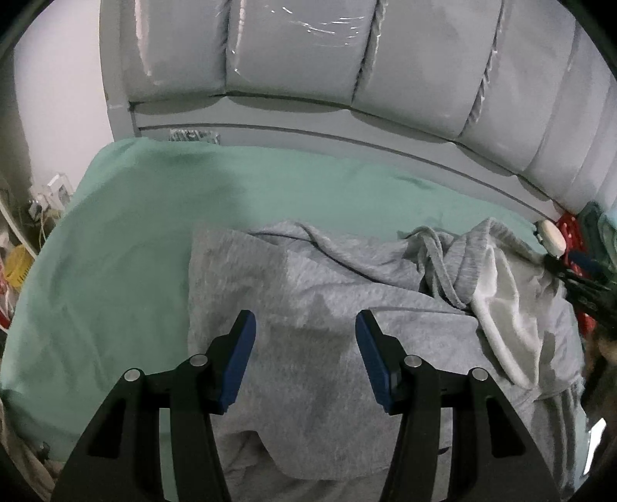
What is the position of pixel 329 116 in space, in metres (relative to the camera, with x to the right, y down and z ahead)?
(0.032, -0.180, 0.283)

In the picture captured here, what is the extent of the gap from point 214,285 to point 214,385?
0.418ft

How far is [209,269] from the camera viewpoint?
19.0cm

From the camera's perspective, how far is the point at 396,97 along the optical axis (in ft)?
0.785

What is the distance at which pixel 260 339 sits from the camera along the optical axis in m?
0.169

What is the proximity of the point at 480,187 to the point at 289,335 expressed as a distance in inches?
16.08

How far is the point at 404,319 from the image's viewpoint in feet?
0.584

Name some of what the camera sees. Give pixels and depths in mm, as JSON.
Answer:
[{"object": "grey hoodie", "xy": [316, 301], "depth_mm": 190}, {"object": "padded grey headboard", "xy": [301, 66], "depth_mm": 219}, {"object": "green bed sheet", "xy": [127, 239], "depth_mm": 198}]

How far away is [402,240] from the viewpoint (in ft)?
0.818

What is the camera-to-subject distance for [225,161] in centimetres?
29.0

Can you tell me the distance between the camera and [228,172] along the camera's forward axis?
0.280m

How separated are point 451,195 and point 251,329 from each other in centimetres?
38.1

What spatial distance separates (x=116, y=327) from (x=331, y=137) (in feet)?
1.109

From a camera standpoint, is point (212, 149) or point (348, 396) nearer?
point (348, 396)

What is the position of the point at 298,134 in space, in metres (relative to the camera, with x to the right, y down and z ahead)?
(-0.011, -0.165, 0.309)

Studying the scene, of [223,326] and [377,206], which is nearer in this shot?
[223,326]

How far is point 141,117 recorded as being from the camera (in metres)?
0.268

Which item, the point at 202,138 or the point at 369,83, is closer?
the point at 369,83
